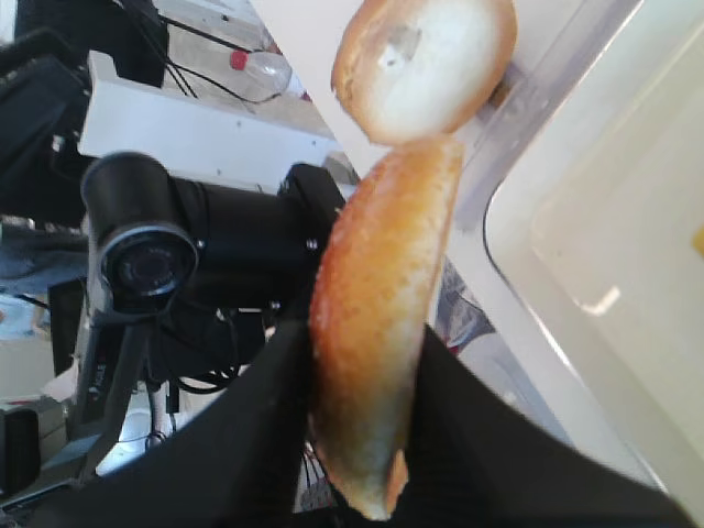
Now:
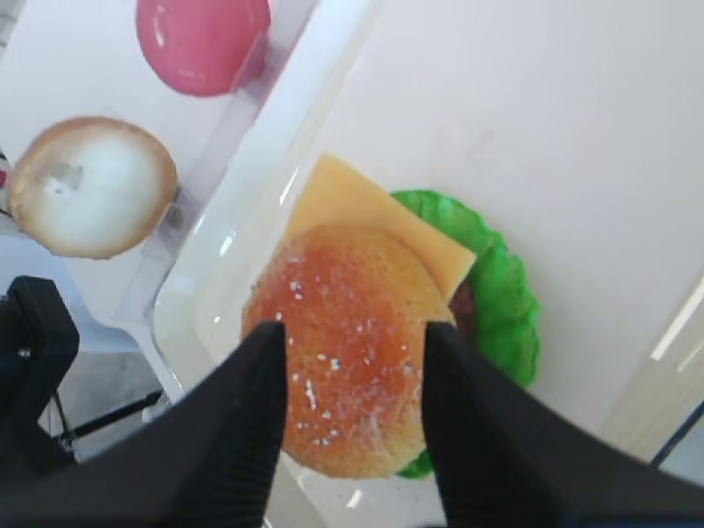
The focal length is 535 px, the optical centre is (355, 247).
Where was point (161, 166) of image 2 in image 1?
[501, 30]
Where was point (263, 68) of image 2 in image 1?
out of view
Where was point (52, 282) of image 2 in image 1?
[326, 170]
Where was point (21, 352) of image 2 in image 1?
[308, 244]
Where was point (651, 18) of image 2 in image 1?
out of view
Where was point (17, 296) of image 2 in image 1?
[296, 182]
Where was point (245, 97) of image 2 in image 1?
out of view
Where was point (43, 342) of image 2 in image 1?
[327, 234]
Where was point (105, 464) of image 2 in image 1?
on the gripper
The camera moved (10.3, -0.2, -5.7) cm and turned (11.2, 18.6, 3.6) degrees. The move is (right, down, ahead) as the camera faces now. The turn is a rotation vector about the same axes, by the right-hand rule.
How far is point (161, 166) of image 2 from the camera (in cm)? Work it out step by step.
Match in image 1: (501, 30)
Lens distortion: small
Corrected for the turn = (501, 30) rotated by (-11.2, -18.6, -3.6) degrees = (311, 147)
Disparity in x = 311 - 161 = 150 px
Pixels from centre = 311 - 355 = -44 px
Depth = (focal length * move right - pixels from centre * move ahead) / disparity = (535 * 10.3 - (-44) * (-5.7)) / 150 = (5510.5 - 250.8) / 150 = 5259.7 / 150 = 35.1 cm
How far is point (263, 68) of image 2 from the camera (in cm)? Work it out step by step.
Match in image 1: out of view, so can't triangulate
Depth by eye ~ 33.4 cm
